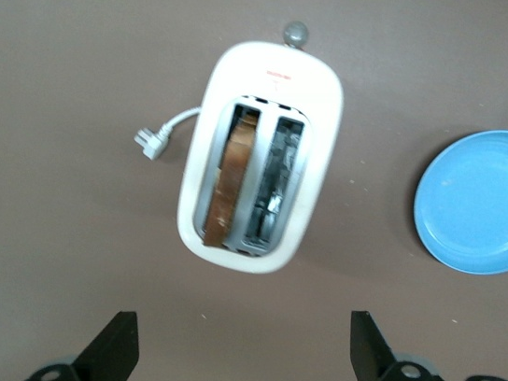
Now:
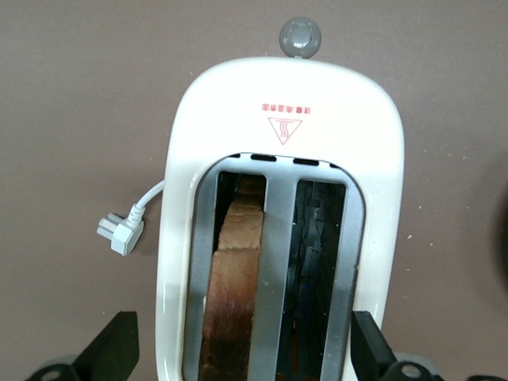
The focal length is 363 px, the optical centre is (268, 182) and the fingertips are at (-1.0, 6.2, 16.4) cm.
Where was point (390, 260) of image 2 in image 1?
[323, 175]
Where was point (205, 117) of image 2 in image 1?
[233, 71]
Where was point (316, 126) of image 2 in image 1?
[293, 87]
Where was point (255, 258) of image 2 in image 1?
[248, 150]
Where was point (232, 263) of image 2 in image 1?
[237, 147]
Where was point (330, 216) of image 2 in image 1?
[295, 147]
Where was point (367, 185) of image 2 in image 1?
[317, 127]
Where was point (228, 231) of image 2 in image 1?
[236, 134]
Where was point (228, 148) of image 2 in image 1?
[242, 91]
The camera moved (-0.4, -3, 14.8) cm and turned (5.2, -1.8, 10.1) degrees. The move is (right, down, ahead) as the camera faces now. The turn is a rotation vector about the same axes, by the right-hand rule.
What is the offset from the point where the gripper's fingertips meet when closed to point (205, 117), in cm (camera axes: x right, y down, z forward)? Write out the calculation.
Match in image 1: (233, 71)
Lens distortion: small, but the parallax is too slight for a reliable depth
Depth ~ 18.2 cm
Right of the camera = (x - centre x) * depth / focal length = (205 - 268) * 18.2 / 363 = -3.2 cm
Down from the camera = (y - centre y) * depth / focal length = (117 - 182) * 18.2 / 363 = -3.3 cm
From the fingertips = (right, down, depth) - fingertips = (-3.2, -3.3, 18.2) - (-1.0, 6.2, 16.4) = (-2.2, -9.5, 1.8) cm
Would closing now pinch that exact spot? no
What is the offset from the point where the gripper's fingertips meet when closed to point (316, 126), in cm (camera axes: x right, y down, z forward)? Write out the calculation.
Match in image 1: (293, 87)
Lens distortion: small
Without the rotation = (293, 87) rotated by (-5.2, 1.8, -10.1) degrees = (290, 117)
Shift in x = 290 - 316 = -26 px
Pixels from centre = 290 - 268 = 22 px
Depth = (focal length * move right - pixels from centre * move ahead) / shift = (363 * (-0.4) - 22 * 14.8) / (-26) = (-145.2 - 325.6) / (-26) = -470.8 / (-26) = 18.1 cm
Right of the camera = (x - centre x) * depth / focal length = (316 - 268) * 18.1 / 363 = 2.4 cm
Down from the camera = (y - centre y) * depth / focal length = (126 - 182) * 18.1 / 363 = -2.8 cm
From the fingertips = (right, down, depth) - fingertips = (2.4, -2.8, 18.1) - (-1.0, 6.2, 16.4) = (3.4, -9.0, 1.7) cm
Would closing now pinch that exact spot? no
